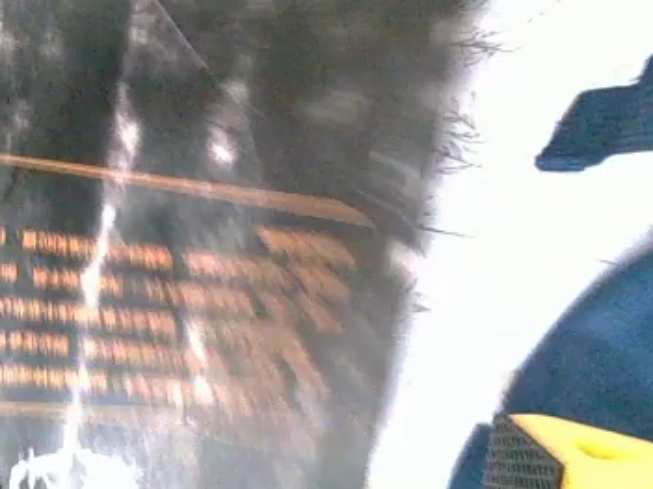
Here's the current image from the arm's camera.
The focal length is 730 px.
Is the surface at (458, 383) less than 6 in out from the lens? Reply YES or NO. NO.
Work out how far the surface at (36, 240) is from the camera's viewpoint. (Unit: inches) 5.9 in.
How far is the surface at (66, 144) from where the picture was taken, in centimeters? Looks like 14.9 cm.
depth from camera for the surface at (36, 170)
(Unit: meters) The camera is 0.148 m from the surface at (36, 170).
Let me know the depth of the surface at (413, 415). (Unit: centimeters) 21.8 cm, roughly.
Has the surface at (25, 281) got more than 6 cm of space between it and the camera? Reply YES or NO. YES.
